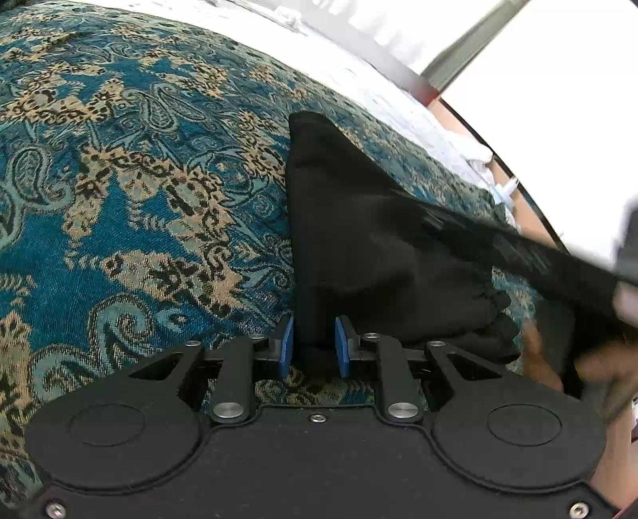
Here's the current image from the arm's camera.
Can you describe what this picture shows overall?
A black two-fingered gripper with blue tips reaches toward a piece of dark cloth lying on a patterned fabric surface. The surface has a paisley design in blue, teal and tan. On the right, part of a person's hand is visible near another dark object, and there is white material in the background.
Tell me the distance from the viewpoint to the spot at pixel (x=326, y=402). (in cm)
About 16 cm.
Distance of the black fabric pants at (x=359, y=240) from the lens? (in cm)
About 22 cm.
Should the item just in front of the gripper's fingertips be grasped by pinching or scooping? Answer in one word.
Pinching
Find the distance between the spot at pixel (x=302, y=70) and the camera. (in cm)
About 56 cm.
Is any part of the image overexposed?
Yes, the upper right area is so bright that it looks almost pure white.
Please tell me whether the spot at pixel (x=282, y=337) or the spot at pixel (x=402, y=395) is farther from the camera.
The spot at pixel (x=282, y=337).
